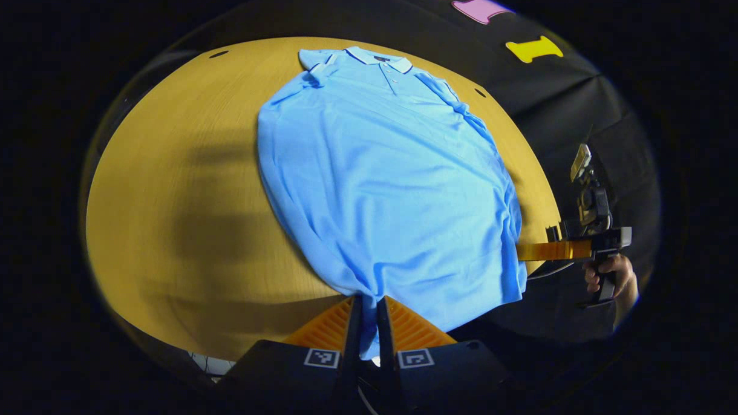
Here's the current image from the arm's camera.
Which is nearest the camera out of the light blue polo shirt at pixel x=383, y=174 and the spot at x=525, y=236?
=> the light blue polo shirt at pixel x=383, y=174
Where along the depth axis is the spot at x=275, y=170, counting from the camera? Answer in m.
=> 0.149 m
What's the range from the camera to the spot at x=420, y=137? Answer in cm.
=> 22.8 cm
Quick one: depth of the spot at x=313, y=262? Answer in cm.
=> 13.3 cm
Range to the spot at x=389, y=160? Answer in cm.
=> 19.7 cm
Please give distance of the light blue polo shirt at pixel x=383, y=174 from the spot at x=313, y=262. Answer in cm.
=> 11.3 cm
